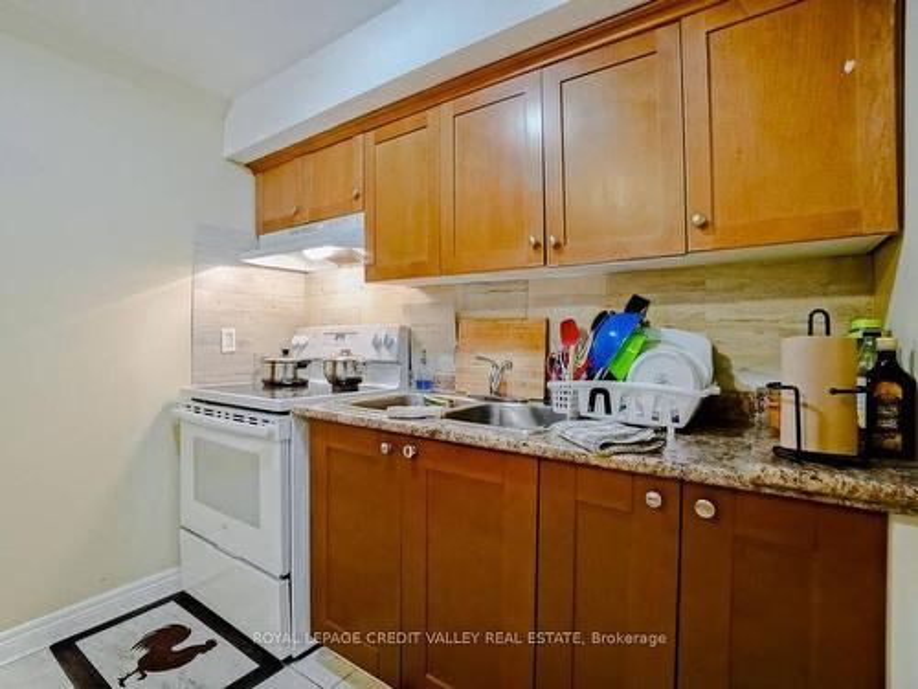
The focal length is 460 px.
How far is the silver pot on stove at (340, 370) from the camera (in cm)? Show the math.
Endpoints: (343, 349), (343, 391)
Actual size ≈ 18.7 cm
Size in the image = 391 − 349 = 42 px
Depth = focal length × actual size ÷ size in the image = 460 × 18.7 ÷ 42 = 204.8 cm
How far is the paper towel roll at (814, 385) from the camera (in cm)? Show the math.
Endpoints: (819, 336), (818, 453)
Actual size ≈ 22.4 cm
Size in the image = √((819 − 818)² + (453 − 336)²) = 117 px
Depth = focal length × actual size ÷ size in the image = 460 × 22.4 ÷ 117 = 88.1 cm
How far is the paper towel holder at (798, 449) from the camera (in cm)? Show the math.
Endpoints: (772, 382), (855, 467)
Actual size ≈ 23.1 cm
Size in the image = √((855 − 772)² + (467 − 382)²) = 119 px
Depth = focal length × actual size ÷ size in the image = 460 × 23.1 ÷ 119 = 89.3 cm
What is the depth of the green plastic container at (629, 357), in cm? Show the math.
Endpoints: (644, 329), (613, 379)
Actual size ≈ 17.6 cm
Size in the image = √((644 − 613)² + (379 − 329)²) = 59 px
Depth = focal length × actual size ÷ size in the image = 460 × 17.6 ÷ 59 = 137.2 cm
